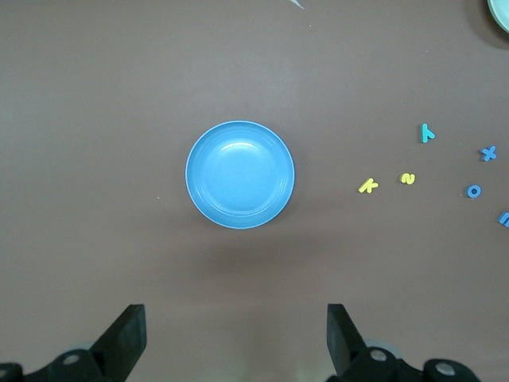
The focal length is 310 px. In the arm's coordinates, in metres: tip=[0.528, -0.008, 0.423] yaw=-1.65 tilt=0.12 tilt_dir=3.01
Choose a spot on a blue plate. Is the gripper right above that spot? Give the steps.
Blue plate: pixel (240, 175)
Where the gripper would land: (252, 180)
Offset right in the image ≈ -0.023 m
Offset up in the image ≈ 0.009 m
Image right, in the arm's axes = (cos(yaw), sin(yaw)) = (cos(-1.65), sin(-1.65)) = (-0.079, -0.997)
Image up, in the arm's axes = (-sin(yaw), cos(yaw)) = (0.997, -0.079)
Move = offset right · image right + offset up · image up = -0.023 · (-0.079, -0.997) + 0.009 · (0.997, -0.079) = (0.011, 0.022) m
Target = tip + move = (0.528, -0.008) + (0.011, 0.022) = (0.539, 0.014) m
Distance to move = √(0.011² + 0.022²) = 0.025 m
Lined up (within 0.02 m)? 0.025 ≥ 0.02, so no
